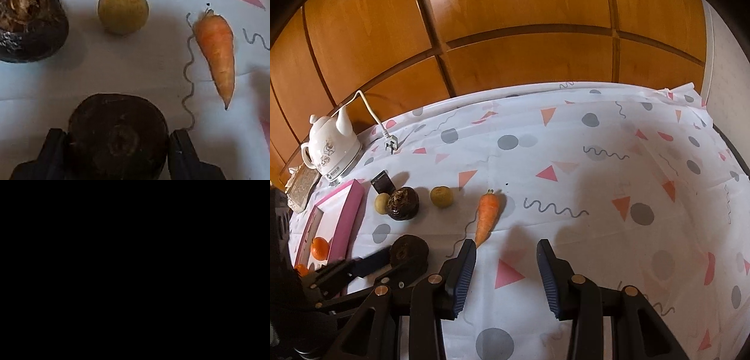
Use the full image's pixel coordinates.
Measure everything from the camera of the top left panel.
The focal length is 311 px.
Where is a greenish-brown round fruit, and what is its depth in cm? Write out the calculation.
Position in the image: (123, 12)
Endpoints: (100, 20), (147, 1)
Size in the image = √((147 − 100)² + (20 − 1)²) = 51 px
True size ≈ 2.8 cm
Distance = focal length × true size / size in the image = 311 × 2.8 / 51 = 17.1 cm
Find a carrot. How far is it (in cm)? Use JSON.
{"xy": [216, 52], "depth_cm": 17.4}
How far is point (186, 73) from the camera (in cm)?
17.1
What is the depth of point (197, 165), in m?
0.091
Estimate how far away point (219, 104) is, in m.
0.163
